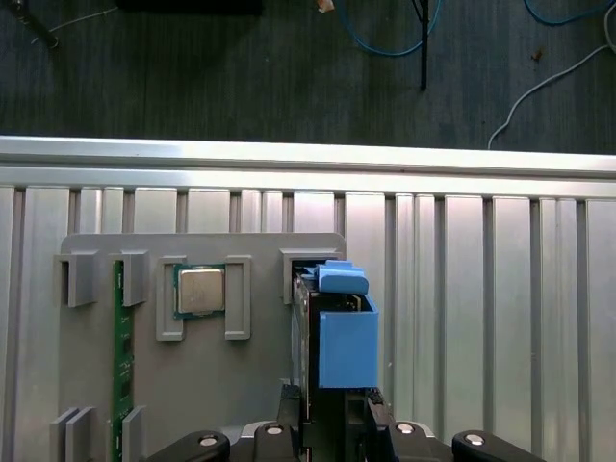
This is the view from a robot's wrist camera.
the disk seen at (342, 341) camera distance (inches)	4.7
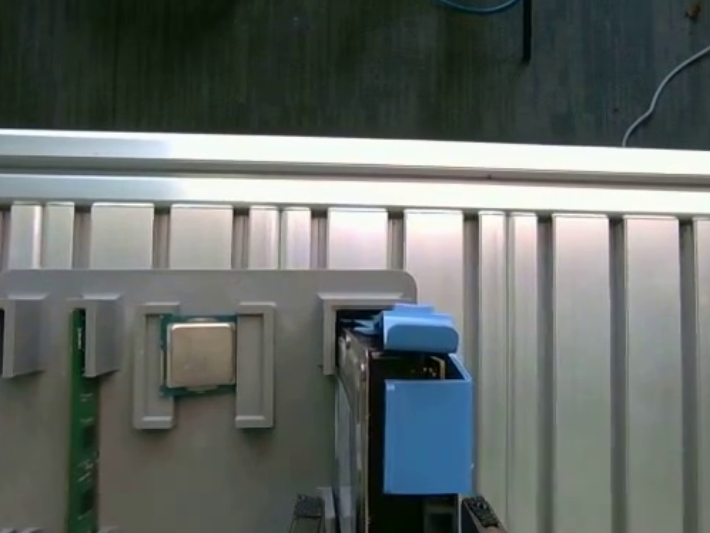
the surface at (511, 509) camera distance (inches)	11.2
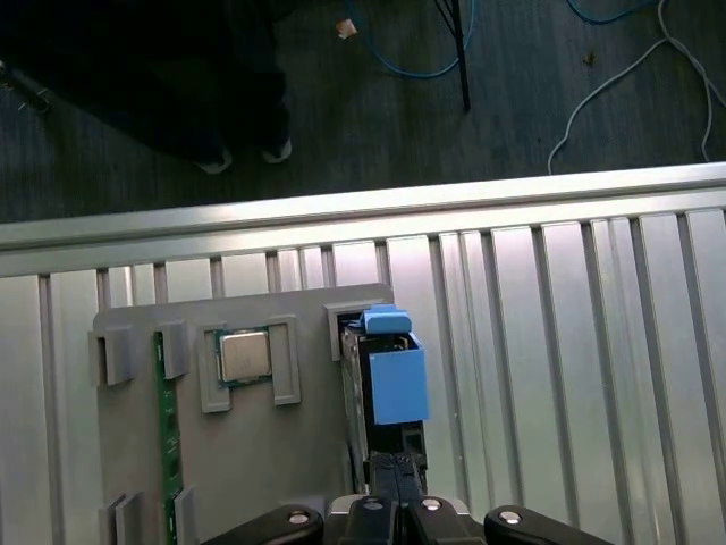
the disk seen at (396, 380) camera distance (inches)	6.4
